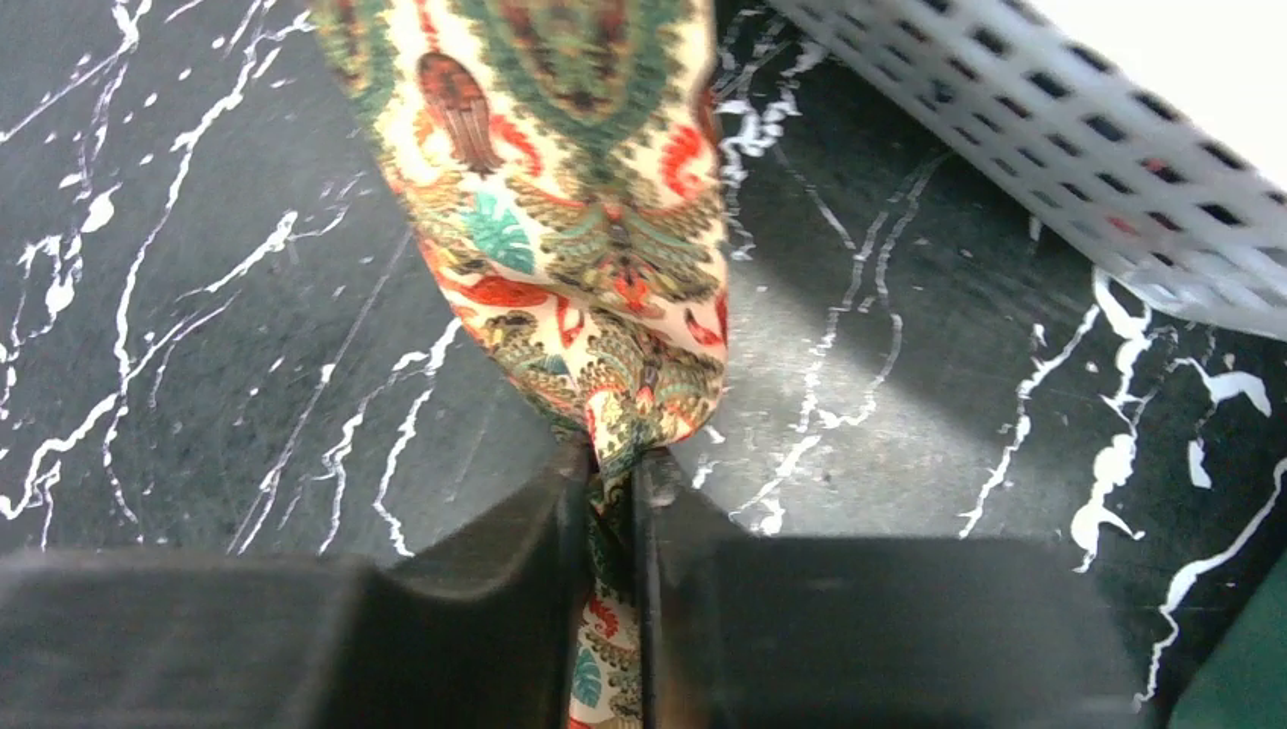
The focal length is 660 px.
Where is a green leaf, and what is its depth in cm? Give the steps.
Location: (498, 234)
Endpoints: (474, 209), (533, 268)
Size in pixels = sqrt((533 - 474)^2 + (268 - 209)^2) = 83 px
Actual size ≈ 1.3 cm
Depth = focal length * actual size / size in pixels = 660 * 1.3 / 83 = 10.3 cm
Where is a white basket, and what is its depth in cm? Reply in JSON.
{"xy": [1137, 227], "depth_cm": 12.5}
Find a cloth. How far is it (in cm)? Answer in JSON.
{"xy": [533, 99], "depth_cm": 8.6}
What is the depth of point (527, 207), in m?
0.100
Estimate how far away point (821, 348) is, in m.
0.156
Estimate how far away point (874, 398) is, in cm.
15.5
